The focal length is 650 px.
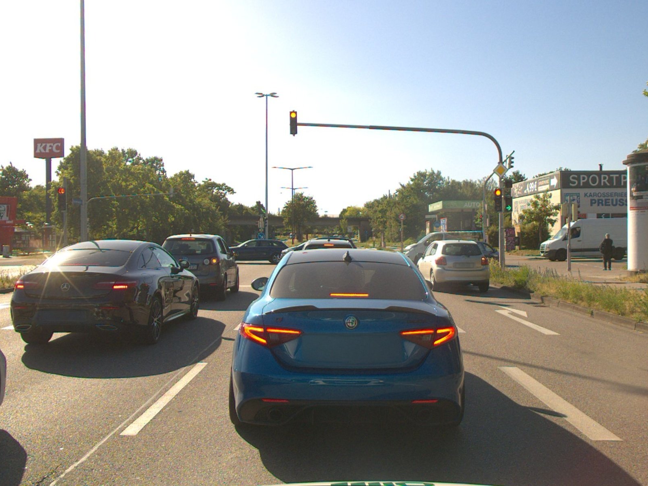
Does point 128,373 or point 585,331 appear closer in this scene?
point 128,373

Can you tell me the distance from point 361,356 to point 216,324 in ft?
24.4

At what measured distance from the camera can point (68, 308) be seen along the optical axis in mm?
8564

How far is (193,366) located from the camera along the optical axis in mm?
7863

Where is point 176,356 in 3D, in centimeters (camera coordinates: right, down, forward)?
(-192, 140, 859)

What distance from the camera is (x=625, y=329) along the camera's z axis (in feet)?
38.5

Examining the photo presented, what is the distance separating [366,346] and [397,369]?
0.27 meters

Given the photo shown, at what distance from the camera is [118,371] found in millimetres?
7642

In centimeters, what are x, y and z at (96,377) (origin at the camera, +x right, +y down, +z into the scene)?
(-250, 141, 731)

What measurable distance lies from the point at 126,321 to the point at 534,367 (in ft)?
17.3

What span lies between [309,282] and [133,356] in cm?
430

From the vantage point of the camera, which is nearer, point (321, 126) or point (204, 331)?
point (204, 331)

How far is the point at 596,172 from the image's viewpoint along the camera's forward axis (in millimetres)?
54695

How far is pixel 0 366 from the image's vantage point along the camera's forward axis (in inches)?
203

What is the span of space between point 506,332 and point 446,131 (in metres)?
14.7

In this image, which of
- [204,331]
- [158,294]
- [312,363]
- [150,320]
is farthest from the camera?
[204,331]

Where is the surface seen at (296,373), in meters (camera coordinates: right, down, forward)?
(-0.19, 0.85, 4.50)

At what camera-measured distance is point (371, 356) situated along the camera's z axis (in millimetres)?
4570

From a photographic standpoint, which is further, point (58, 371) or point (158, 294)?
point (158, 294)

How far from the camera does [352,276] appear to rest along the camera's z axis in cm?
468

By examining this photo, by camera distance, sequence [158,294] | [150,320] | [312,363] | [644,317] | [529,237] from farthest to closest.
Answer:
[529,237] > [644,317] > [158,294] > [150,320] > [312,363]

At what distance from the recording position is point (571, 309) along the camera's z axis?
48.9 feet

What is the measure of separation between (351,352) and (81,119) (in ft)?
78.5
